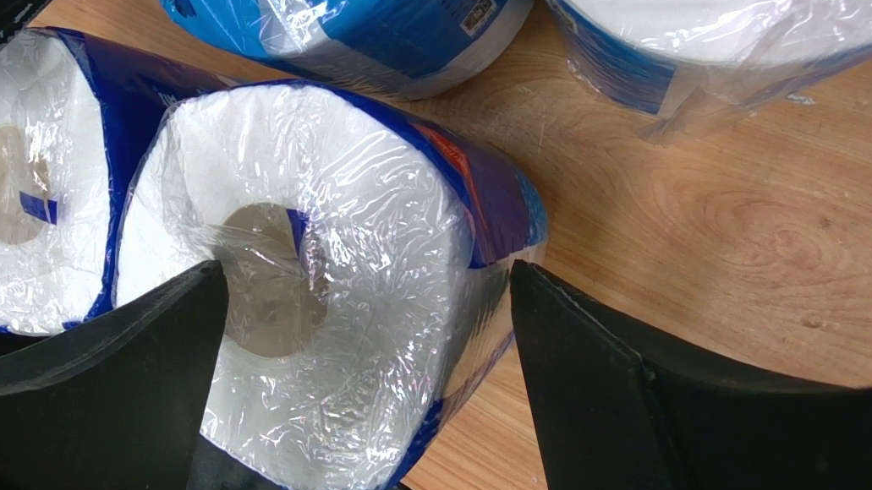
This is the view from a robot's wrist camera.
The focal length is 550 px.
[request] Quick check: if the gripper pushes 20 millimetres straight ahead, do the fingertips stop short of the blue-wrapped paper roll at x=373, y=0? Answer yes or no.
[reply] Yes.
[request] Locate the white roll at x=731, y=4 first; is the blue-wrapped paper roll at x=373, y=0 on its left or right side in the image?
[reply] Left.
